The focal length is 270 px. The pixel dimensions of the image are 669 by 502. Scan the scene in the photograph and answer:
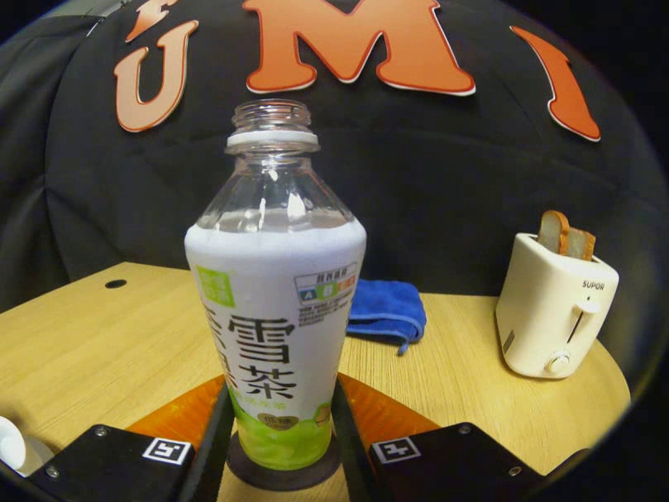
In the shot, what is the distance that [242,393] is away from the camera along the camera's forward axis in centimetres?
8.5

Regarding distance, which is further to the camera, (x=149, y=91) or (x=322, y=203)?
(x=149, y=91)

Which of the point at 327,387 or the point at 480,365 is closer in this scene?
the point at 327,387

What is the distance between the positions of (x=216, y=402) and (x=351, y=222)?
10.5 centimetres

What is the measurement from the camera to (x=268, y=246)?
63 mm

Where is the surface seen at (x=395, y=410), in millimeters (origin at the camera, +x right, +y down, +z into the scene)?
(32, 78, 96)

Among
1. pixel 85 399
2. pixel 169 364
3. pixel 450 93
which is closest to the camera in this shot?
pixel 85 399

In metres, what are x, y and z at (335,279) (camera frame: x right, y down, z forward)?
(0.000, 0.009, 0.072)

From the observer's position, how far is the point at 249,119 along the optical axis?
2.88 inches

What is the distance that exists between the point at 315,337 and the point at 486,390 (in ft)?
0.830

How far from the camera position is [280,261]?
6.3 centimetres

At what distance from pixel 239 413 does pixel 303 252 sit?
0.096 m

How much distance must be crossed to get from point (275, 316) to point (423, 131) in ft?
1.363

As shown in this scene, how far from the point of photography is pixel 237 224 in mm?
66

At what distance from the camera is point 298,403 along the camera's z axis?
0.086 m

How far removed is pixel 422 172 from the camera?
1.304ft

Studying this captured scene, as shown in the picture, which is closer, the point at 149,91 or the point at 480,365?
the point at 480,365

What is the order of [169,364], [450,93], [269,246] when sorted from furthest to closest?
1. [450,93]
2. [169,364]
3. [269,246]

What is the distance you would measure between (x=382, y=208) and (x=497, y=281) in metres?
0.283

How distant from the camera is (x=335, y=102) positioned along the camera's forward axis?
378 mm

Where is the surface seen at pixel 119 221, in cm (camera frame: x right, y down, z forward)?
(-58.7, -10.6, 55.1)

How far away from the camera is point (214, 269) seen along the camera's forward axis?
2.52 inches

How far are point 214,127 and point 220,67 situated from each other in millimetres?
166
